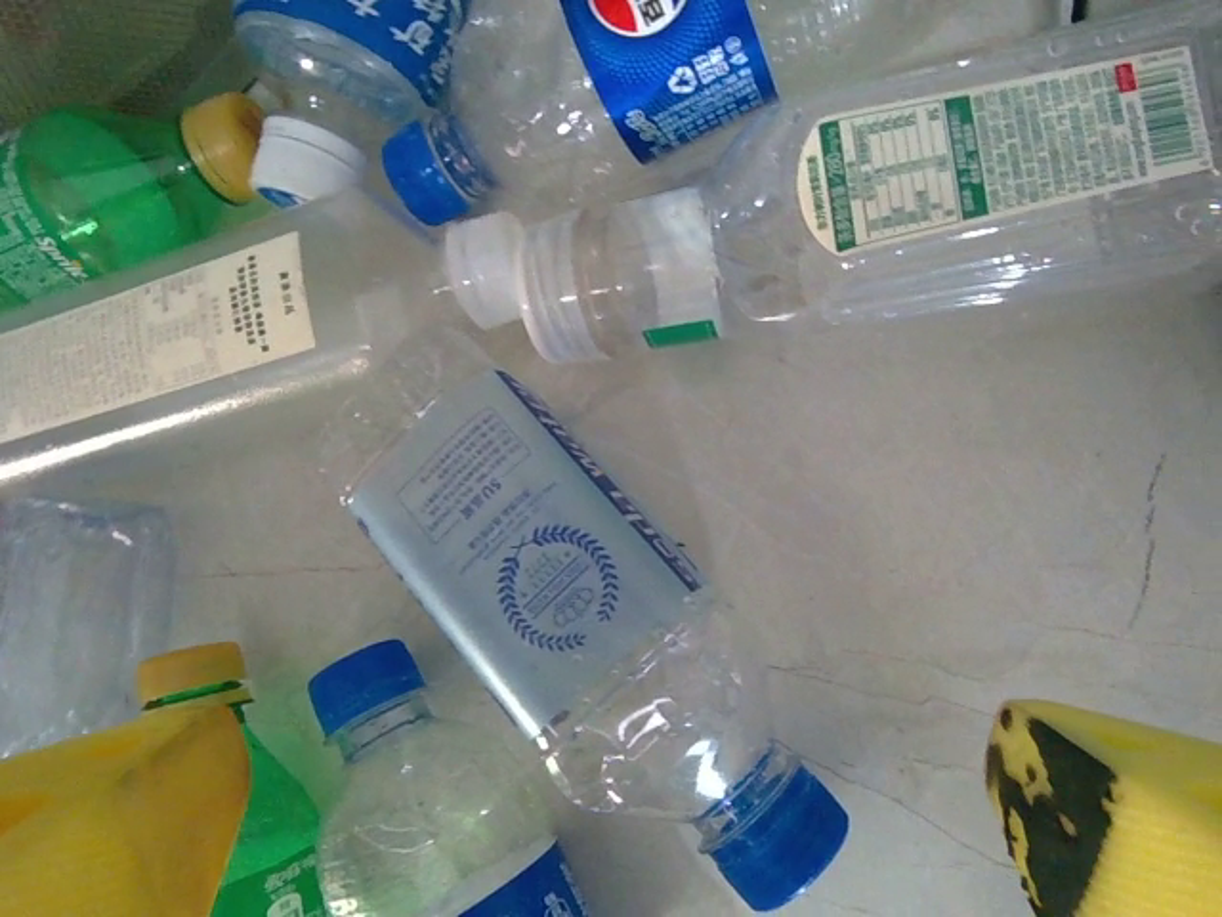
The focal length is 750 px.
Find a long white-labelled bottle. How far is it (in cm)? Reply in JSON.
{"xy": [1045, 167], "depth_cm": 14.9}
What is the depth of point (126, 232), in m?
0.235
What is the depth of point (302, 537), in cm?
26.1
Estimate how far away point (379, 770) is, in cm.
20.1
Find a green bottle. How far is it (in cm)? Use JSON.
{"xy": [270, 879], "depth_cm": 20.3}
